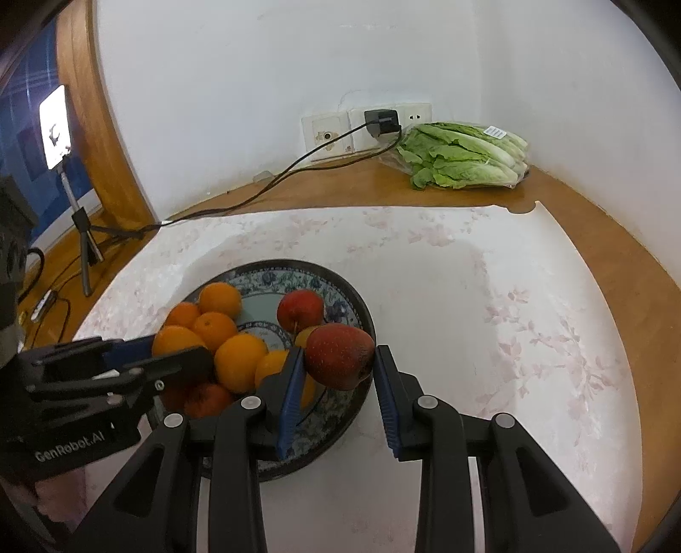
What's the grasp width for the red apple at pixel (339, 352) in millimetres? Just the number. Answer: 30
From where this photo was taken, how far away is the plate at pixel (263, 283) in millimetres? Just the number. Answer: 218
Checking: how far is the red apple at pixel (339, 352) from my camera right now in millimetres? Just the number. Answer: 107
